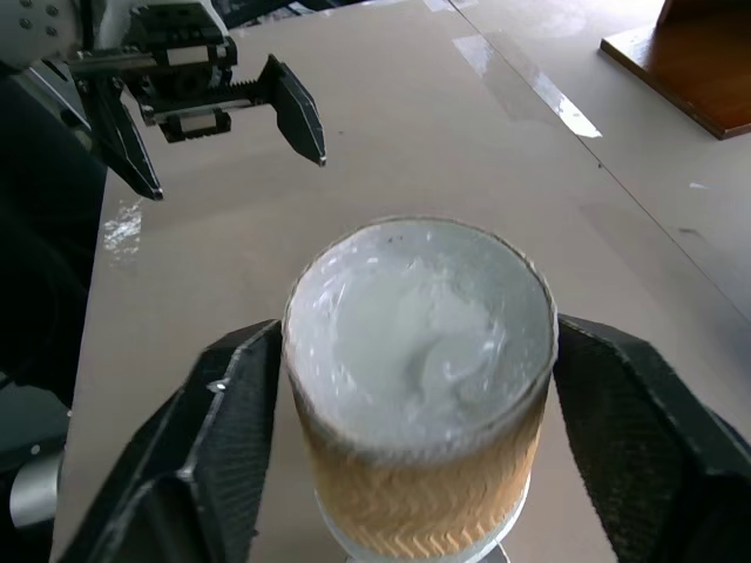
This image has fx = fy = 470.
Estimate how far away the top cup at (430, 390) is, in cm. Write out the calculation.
True size ≈ 4.7 cm
Opposite edges: (292, 390), (547, 390)
Size in the image = 547 - 292 = 255 px
Depth = focal length · true size / size in the image = 470 · 4.7 / 255 = 8.7 cm
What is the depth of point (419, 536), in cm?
9.1
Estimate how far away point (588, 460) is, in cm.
8.3
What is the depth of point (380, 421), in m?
0.080
